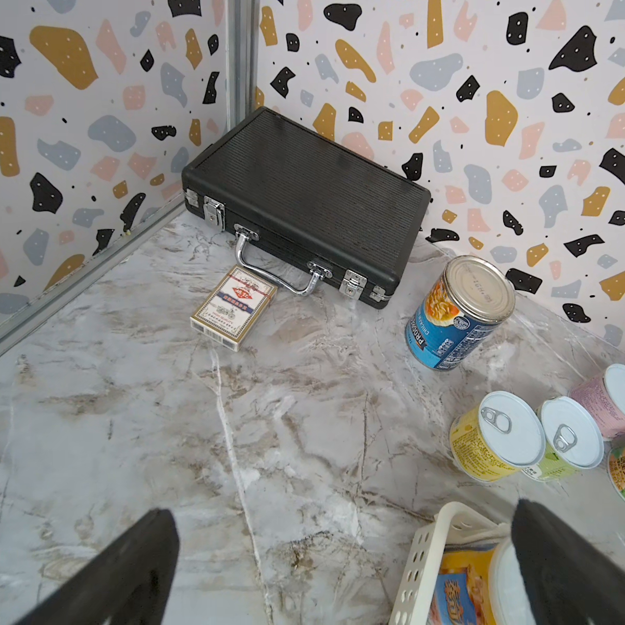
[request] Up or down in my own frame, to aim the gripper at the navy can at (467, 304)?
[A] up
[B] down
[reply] B
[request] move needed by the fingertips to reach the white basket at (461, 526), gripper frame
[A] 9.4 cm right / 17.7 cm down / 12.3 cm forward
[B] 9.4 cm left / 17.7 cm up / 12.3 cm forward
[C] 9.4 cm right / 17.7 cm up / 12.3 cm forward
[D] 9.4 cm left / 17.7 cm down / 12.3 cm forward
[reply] A
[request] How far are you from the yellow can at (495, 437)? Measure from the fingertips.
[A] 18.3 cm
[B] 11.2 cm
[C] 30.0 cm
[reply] C
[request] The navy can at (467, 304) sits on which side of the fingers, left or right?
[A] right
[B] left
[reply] A
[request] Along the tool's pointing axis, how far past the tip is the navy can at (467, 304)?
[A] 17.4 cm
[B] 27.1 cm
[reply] B
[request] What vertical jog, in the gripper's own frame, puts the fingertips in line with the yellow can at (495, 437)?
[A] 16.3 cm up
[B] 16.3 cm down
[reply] B
